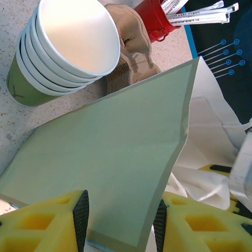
move needed by the fingertips to reach the bag at pixel column 107, row 158, gripper frame
I need it in inches. Use signs: + is left and up and forward.
=> 0.3, 0.1, 1.1
How much should the hand move in the plane perpendicular to the gripper's axis to point right at the brown carrier at pixel column 130, row 47? I need it in inches. Count left and up as positive.
=> -0.7, 1.1
What's the remaining forward stroke to the brown carrier at pixel column 130, row 47? I need it in inches.
=> 14.1
